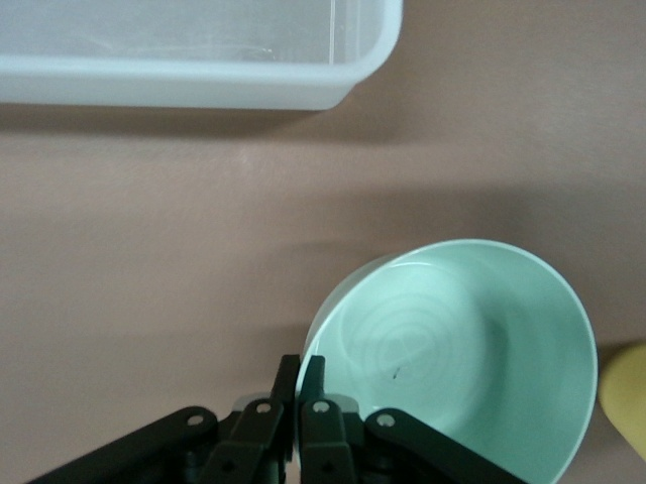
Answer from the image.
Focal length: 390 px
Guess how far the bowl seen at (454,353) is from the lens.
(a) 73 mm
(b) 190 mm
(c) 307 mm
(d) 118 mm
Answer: (b)
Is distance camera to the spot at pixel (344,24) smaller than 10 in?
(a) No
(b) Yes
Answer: (b)
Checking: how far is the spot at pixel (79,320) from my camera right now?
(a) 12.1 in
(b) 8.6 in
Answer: (b)
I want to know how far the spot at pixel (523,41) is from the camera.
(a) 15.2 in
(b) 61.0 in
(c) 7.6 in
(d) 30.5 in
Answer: (c)
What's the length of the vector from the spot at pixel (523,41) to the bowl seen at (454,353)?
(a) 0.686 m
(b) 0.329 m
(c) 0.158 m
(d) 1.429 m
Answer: (c)
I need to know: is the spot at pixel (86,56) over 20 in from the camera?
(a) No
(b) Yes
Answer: (a)
